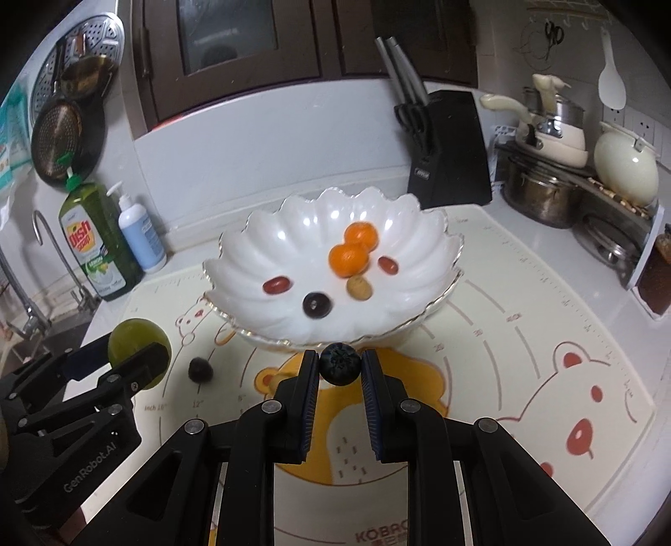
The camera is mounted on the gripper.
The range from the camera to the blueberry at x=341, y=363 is 11.6 cm.
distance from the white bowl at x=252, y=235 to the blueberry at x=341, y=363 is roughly 27.9 cm
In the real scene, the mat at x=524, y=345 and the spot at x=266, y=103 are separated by 51.1 cm, point to point.
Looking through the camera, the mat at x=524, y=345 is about 21.8 cm away.
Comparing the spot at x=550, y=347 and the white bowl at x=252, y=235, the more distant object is the white bowl at x=252, y=235.
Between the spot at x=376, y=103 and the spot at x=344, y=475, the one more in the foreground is the spot at x=344, y=475.
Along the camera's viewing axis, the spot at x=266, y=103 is 34.6 cm out.
